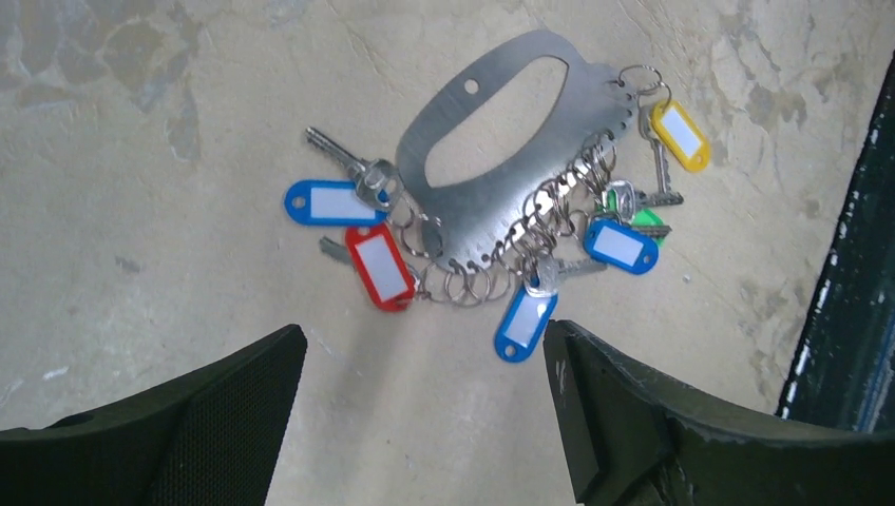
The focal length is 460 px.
<question>With x set to the yellow tag at pixel (672, 125)'s center column, would img[:, :x] contain the blue tag at pixel (530, 311)'s center?</question>
<answer>yes</answer>
<question>If a sheet slid horizontally across the camera's lens and covered the blue-tagged key at pixel (321, 202) before the yellow tag at pixel (672, 125), which side did it come in from, right or left?</question>
<answer>left</answer>
<question>Which is nearer to bumping into the top border of the picture: the blue-tagged key at pixel (321, 202) or the blue tag at pixel (530, 311)?</question>
<answer>the blue-tagged key</answer>
<question>If the photo were rotated 180 degrees, which side of the blue tag at pixel (530, 311) would the red tag at pixel (386, 278) be on, left or right?</question>
<answer>right</answer>
